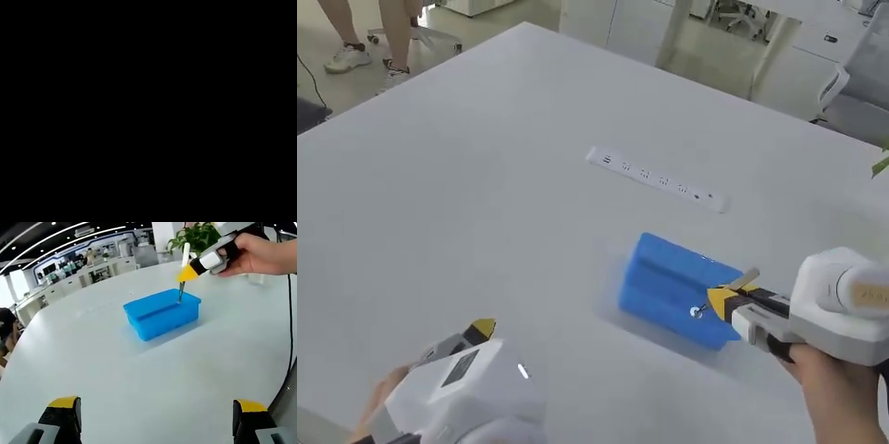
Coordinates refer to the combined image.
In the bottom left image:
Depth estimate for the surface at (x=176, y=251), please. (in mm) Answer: 2336 mm
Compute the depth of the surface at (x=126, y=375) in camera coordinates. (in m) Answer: 0.245 m
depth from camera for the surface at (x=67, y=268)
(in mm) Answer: 3928 mm
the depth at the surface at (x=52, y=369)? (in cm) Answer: 29.2 cm
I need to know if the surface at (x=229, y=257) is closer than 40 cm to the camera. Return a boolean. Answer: true
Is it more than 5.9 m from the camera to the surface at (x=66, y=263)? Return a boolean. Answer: false
